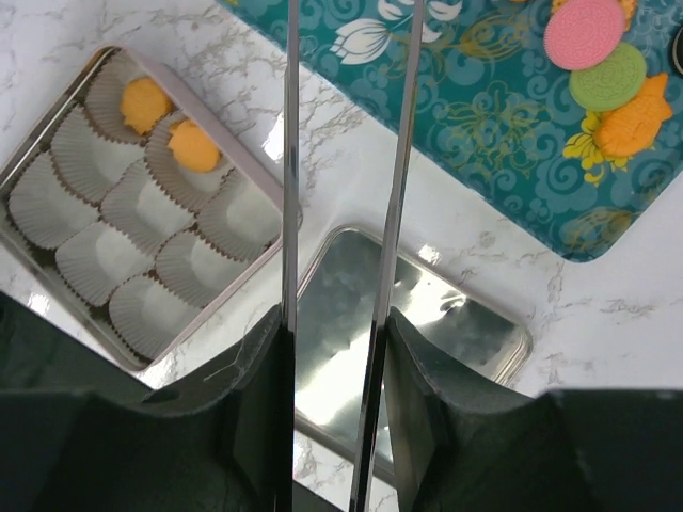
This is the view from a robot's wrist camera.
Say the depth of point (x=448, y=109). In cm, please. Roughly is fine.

Around 31 cm.

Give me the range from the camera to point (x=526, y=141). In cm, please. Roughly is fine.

Its depth is about 31 cm.

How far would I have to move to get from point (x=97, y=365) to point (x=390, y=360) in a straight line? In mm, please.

371 mm

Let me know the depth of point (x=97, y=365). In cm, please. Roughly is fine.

I'd estimate 39 cm.

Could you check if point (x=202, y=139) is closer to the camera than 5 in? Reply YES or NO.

NO

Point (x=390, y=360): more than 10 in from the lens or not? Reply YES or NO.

NO

